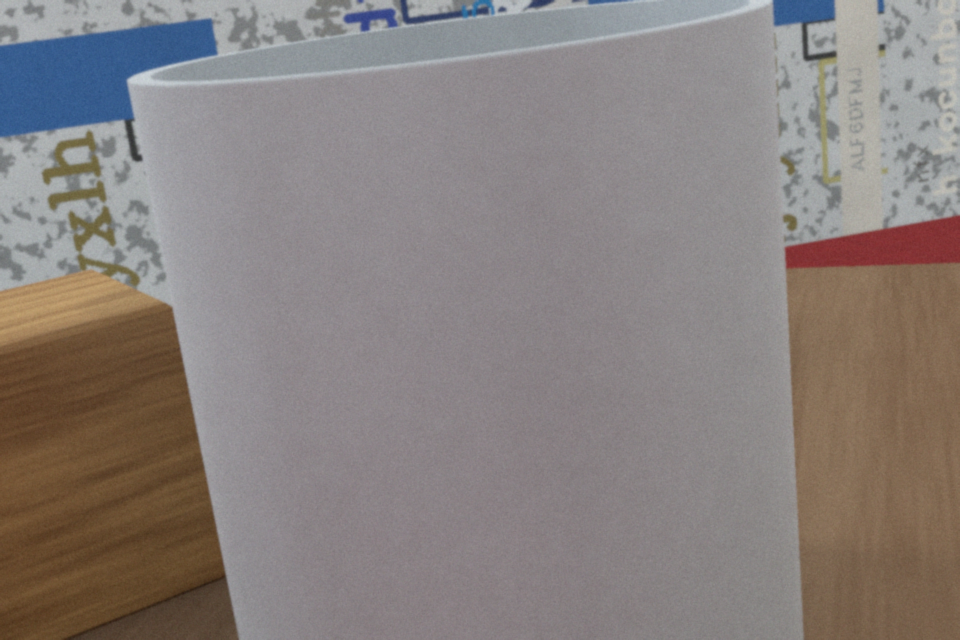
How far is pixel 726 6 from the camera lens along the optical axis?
0.597ft

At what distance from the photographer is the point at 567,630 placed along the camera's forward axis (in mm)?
152

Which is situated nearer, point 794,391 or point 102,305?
point 102,305

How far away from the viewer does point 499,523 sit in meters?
0.147

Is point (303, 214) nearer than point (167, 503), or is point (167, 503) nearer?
point (303, 214)

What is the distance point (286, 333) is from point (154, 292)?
51.9 cm

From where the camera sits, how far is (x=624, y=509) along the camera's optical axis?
0.492 feet

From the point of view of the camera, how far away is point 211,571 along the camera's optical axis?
0.787 feet

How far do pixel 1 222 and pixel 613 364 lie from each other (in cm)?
54.2

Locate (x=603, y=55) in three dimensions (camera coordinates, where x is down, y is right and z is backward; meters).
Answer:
(-0.029, 0.014, -0.135)

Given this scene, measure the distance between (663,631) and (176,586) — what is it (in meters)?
0.115

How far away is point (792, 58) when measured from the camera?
69.4 cm

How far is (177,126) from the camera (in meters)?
0.148

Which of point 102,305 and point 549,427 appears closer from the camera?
point 549,427

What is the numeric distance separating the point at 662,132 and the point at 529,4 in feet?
1.744

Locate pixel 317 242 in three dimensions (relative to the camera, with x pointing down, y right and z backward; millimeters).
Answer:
(-9, -19, -141)

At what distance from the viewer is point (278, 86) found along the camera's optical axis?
0.446 feet
